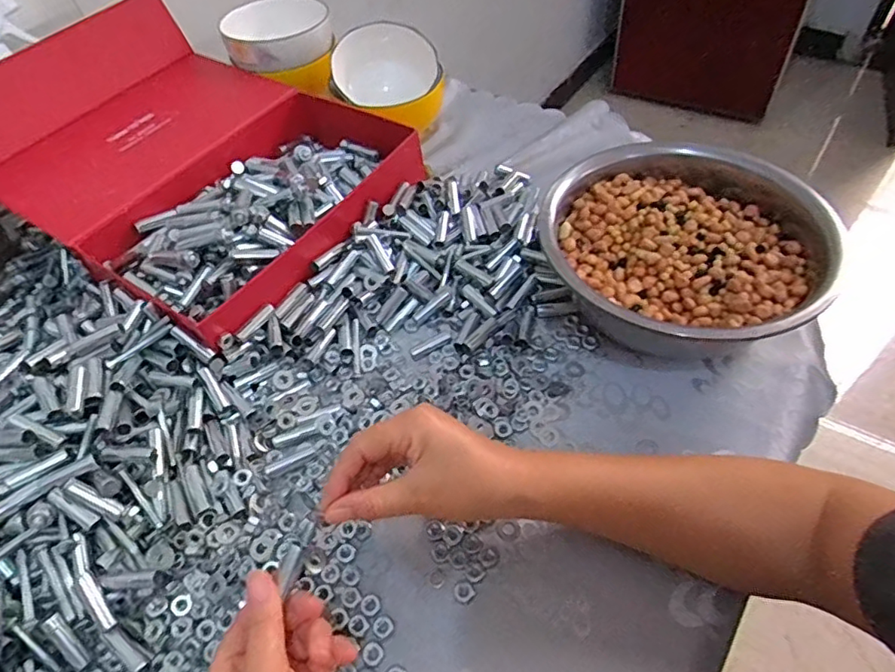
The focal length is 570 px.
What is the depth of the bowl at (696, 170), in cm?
49.3
